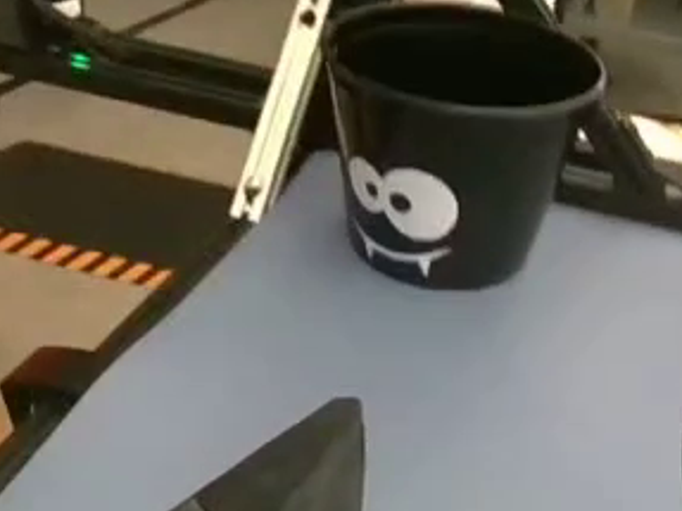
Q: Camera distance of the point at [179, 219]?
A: The camera is 2042 millimeters from the point at [179, 219].
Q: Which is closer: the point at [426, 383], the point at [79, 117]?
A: Going with the point at [426, 383].
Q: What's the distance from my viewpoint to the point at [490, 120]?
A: That's 350 millimeters.
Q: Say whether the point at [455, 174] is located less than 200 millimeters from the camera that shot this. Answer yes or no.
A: No.
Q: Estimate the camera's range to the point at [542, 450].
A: About 326 millimeters.
